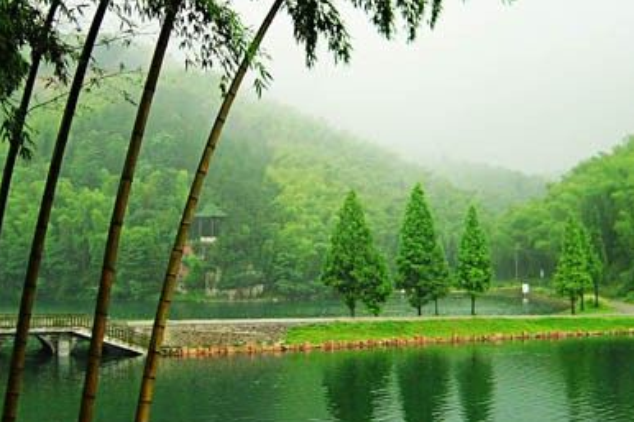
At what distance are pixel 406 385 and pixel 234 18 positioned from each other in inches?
1005

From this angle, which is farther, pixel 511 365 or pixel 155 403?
pixel 511 365

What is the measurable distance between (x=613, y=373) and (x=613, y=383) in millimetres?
2479

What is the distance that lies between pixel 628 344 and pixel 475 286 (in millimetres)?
12603

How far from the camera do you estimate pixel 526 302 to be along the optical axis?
72.0 m

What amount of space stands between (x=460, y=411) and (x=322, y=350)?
15.9 m

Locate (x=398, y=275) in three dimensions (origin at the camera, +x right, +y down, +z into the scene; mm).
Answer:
(5230, 4108, 49824)

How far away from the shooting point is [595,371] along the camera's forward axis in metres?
32.7

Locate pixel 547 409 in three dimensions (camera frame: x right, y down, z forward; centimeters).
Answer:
(769, 664, 2559)

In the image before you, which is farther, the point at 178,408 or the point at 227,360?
the point at 227,360

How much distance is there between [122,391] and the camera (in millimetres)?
30201

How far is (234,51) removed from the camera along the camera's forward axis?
7642 mm

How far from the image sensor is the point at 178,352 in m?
39.8

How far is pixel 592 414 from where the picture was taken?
24740 mm

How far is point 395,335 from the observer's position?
140 ft

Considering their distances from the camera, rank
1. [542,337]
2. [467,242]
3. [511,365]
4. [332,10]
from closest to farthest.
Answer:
[332,10] < [511,365] < [542,337] < [467,242]

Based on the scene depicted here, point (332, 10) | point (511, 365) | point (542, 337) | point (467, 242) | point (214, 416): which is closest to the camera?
point (332, 10)

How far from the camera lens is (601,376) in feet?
103

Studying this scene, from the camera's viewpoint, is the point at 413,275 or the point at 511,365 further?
the point at 413,275

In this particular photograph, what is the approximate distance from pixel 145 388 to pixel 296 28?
4.26 metres

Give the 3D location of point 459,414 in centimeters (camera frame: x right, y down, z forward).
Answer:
(462, 662, 2519)

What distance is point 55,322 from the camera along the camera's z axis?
40.0 m

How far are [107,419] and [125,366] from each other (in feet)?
39.1
